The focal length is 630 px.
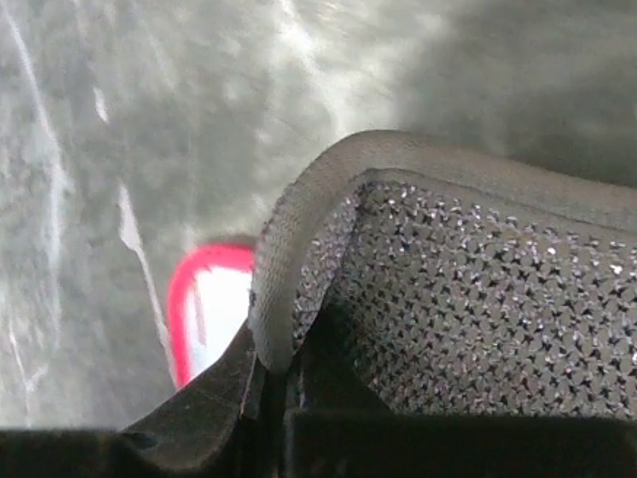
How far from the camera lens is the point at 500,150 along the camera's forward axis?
0.395ft

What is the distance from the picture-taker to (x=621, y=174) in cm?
10.8

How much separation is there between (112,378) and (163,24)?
0.420 ft

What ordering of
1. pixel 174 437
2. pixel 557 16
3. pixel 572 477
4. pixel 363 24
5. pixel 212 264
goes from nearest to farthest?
pixel 572 477, pixel 174 437, pixel 557 16, pixel 363 24, pixel 212 264

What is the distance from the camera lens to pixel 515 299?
117 mm

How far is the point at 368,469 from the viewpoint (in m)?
0.032

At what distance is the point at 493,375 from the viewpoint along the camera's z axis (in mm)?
124

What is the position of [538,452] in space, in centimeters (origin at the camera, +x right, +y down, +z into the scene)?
(1.1, 1.1, 3.2)

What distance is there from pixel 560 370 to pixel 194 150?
0.107 metres

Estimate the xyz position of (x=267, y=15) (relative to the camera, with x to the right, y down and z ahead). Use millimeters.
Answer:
(-12, -51, 146)

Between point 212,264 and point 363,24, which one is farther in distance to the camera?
point 212,264

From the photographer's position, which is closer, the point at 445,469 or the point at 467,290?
the point at 445,469

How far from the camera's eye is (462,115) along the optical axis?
12.3 cm

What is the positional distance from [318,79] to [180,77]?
0.151ft

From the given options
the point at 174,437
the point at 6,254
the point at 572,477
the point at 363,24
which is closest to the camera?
the point at 572,477

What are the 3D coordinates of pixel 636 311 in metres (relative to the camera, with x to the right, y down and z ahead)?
(0.054, 0.012, 0.107)

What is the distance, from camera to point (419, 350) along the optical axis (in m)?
0.128

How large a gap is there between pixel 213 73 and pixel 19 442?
0.138 meters

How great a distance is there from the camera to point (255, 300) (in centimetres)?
11.4

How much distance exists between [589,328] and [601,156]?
0.100ft

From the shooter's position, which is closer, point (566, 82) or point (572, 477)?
point (572, 477)

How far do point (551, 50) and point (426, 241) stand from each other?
0.132 ft

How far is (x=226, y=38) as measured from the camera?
15.5cm
